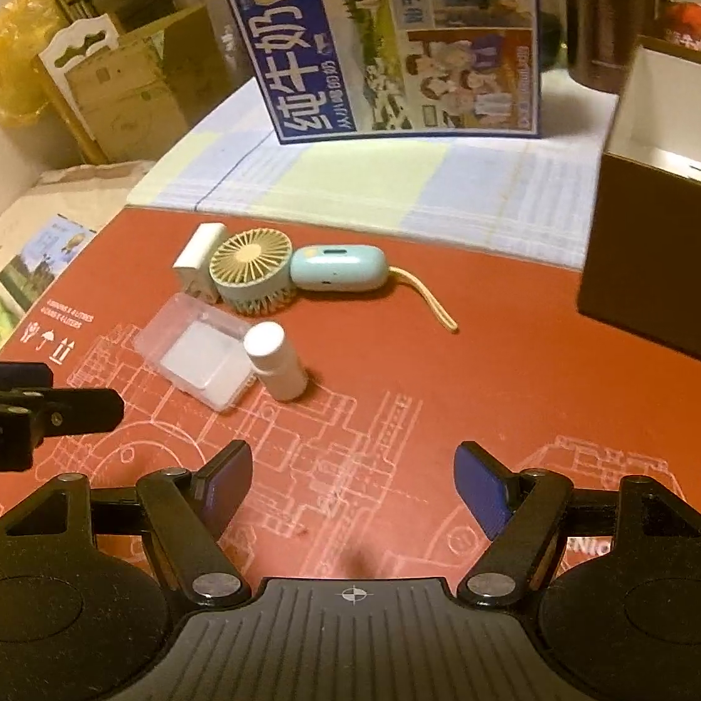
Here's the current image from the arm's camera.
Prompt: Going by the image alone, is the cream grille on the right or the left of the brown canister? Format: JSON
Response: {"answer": "left"}

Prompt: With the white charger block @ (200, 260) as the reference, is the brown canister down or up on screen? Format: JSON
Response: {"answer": "up"}

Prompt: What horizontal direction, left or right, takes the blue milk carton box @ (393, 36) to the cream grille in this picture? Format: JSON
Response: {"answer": "left"}

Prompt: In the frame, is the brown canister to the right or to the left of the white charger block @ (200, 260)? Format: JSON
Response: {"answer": "right"}

